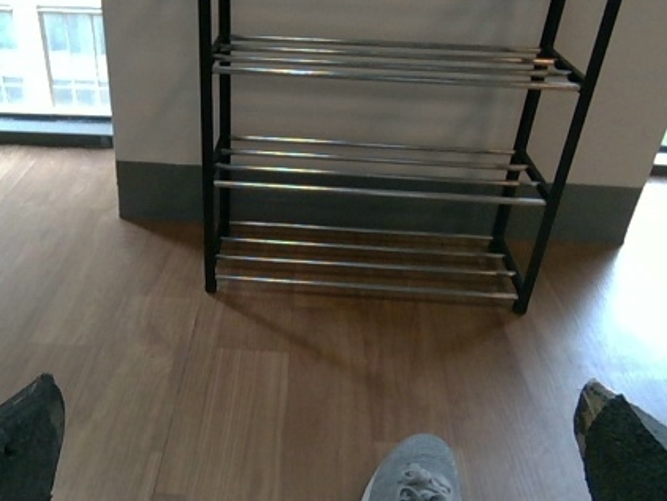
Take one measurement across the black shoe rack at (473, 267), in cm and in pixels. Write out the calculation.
Real size ≈ 50.0 cm
Edges: (201, 94), (591, 94)
Apparent size = 591 - 201 = 390 px
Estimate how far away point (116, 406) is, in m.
0.77
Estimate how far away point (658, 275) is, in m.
1.04
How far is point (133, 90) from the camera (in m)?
1.11
